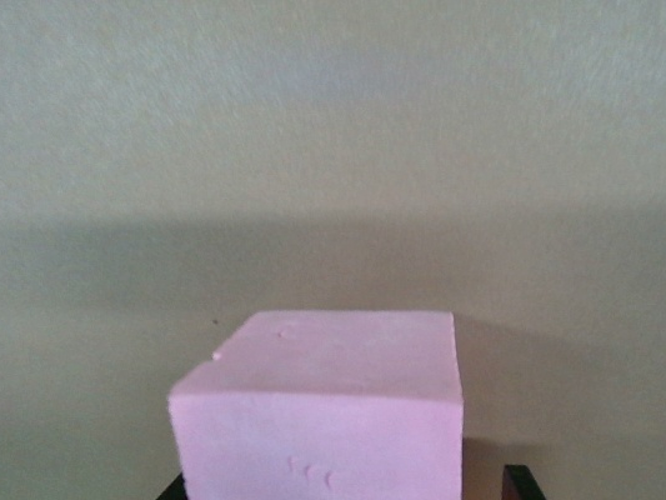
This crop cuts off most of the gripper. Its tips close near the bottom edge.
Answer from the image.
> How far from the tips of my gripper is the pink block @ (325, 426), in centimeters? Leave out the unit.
7.6
